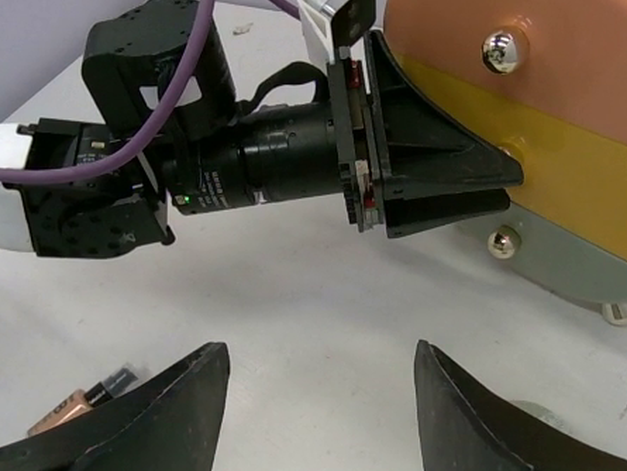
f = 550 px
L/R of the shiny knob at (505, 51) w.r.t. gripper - Right.
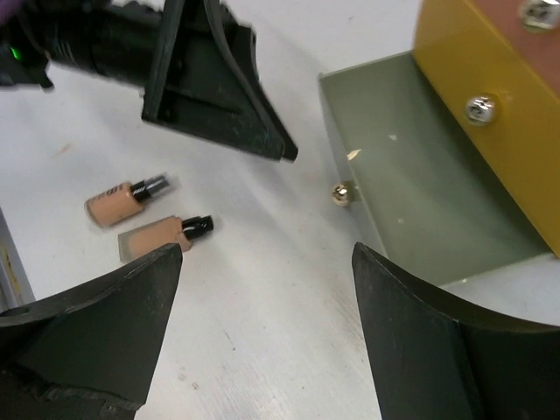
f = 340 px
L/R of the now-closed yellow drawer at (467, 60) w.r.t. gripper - Right.
